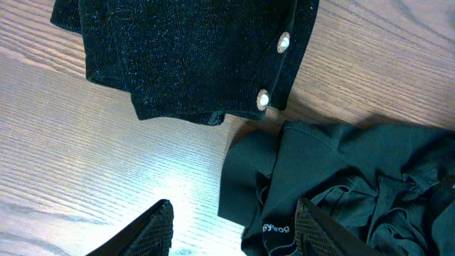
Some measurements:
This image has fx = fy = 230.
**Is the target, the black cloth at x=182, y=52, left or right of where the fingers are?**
left

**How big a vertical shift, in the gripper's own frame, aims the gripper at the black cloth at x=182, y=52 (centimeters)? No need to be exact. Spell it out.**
three centimetres up

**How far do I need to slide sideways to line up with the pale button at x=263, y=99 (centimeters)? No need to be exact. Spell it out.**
four centimetres right

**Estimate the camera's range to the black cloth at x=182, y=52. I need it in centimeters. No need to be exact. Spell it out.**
twenty-seven centimetres

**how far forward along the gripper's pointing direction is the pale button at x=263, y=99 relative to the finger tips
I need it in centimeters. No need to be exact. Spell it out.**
seventeen centimetres

